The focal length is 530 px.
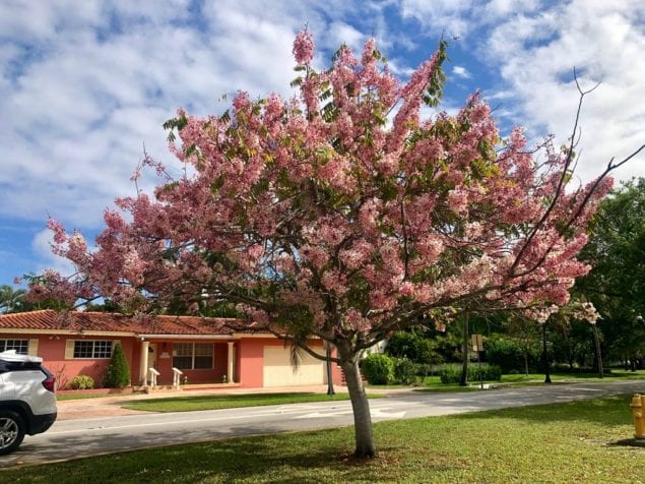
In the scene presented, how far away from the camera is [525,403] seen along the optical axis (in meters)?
19.3

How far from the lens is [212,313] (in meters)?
10.6

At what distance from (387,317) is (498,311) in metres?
2.39

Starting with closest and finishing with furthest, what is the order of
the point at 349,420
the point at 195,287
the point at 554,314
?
the point at 195,287 < the point at 554,314 < the point at 349,420

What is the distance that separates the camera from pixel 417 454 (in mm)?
9312

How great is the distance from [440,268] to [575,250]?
6.37ft

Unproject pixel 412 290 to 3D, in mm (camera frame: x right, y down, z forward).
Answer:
(1170, 624, 6875)

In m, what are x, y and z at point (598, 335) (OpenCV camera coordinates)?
(21.68, 7.29, 41.69)

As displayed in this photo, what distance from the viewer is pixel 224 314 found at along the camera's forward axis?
11078 mm

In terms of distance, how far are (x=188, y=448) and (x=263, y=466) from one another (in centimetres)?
248

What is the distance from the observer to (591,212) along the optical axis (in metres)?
7.55

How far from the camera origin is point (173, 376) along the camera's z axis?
2850cm

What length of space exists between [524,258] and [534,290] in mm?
594

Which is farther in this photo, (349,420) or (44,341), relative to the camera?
(44,341)

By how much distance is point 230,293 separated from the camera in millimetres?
8391

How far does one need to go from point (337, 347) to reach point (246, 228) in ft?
9.46

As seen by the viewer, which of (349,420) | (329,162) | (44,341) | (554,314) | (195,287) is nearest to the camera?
(329,162)

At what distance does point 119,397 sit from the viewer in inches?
922

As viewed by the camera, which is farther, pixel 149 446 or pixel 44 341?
pixel 44 341

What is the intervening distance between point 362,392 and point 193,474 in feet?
10.0

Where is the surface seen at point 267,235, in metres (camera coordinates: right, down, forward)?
(-0.75, -0.09, 7.27)

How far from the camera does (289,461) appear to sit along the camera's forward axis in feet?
29.9
